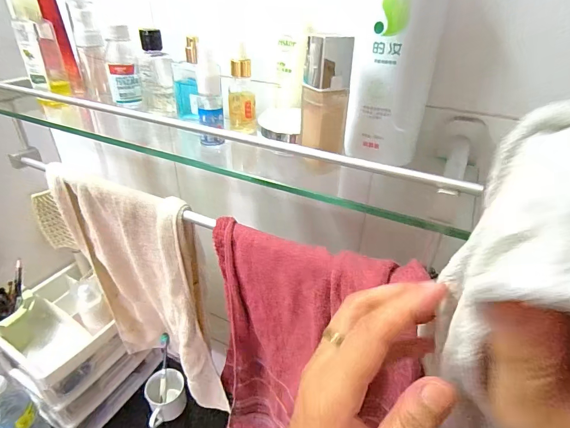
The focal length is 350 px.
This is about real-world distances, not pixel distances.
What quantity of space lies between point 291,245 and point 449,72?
0.205 meters

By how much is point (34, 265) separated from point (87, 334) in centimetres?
17.5

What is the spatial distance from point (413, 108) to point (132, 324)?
2.036 ft

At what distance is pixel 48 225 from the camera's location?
0.670 metres

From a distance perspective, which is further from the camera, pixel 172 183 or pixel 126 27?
pixel 172 183

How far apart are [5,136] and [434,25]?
693 mm

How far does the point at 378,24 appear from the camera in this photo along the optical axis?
0.263 metres

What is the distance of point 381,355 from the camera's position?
0.172m

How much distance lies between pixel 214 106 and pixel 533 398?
1.014 feet

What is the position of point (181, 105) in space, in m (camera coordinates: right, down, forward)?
(-0.117, -0.123, 0.398)

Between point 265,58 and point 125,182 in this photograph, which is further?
point 125,182

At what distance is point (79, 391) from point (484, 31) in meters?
0.832

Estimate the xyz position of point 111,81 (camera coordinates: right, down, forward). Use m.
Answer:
(-0.215, -0.164, 0.435)

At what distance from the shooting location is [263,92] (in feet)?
1.225

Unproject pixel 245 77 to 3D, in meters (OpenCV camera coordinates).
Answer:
(-0.041, -0.139, 0.357)

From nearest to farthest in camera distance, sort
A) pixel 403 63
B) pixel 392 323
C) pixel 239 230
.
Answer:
pixel 392 323
pixel 403 63
pixel 239 230

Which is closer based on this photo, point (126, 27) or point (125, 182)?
point (126, 27)

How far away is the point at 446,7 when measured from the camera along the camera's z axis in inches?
10.45

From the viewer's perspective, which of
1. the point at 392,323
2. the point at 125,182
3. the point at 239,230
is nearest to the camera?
the point at 392,323

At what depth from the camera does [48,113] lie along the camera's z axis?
0.447 m

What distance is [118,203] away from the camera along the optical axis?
0.432 meters

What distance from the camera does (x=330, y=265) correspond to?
31.6 centimetres

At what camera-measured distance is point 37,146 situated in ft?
1.697
